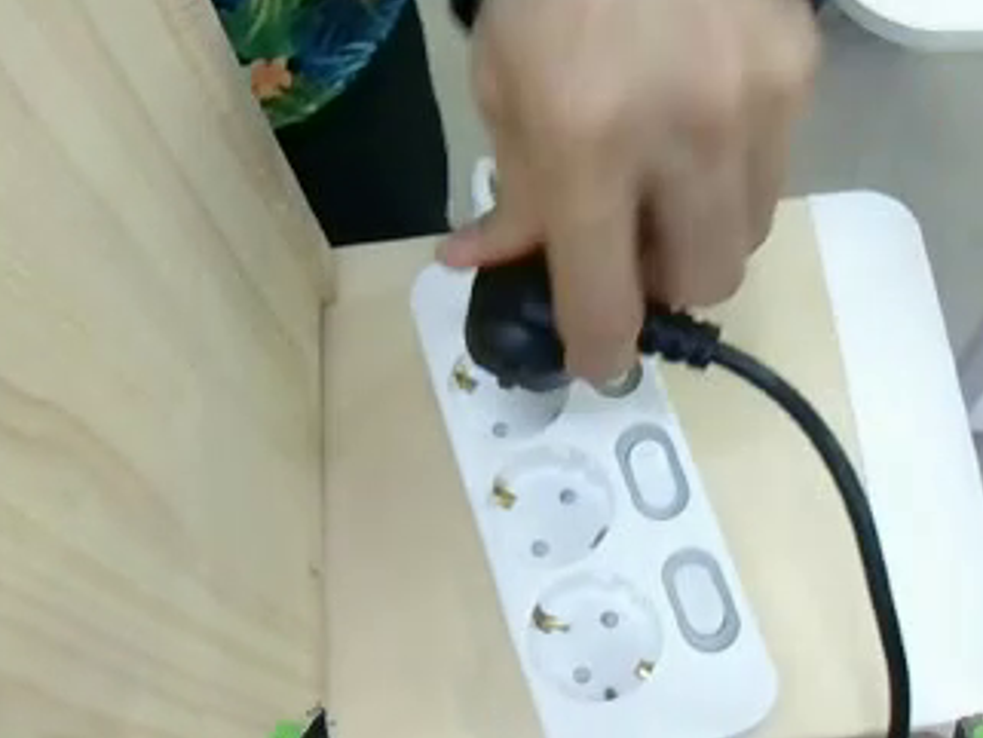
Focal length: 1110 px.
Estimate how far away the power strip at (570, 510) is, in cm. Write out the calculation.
Physical size ~ 6.7 cm
Edges: (484, 539), (696, 469)
Apparent size = sqrt((696 - 484)**2 + (539 - 469)**2) = 223 px
Distance from the camera = focal length * physical size / apparent size = 1110 * 6.7 / 223 = 33.3 cm
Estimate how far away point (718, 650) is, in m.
0.313
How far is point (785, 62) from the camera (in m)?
0.230
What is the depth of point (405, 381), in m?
0.389
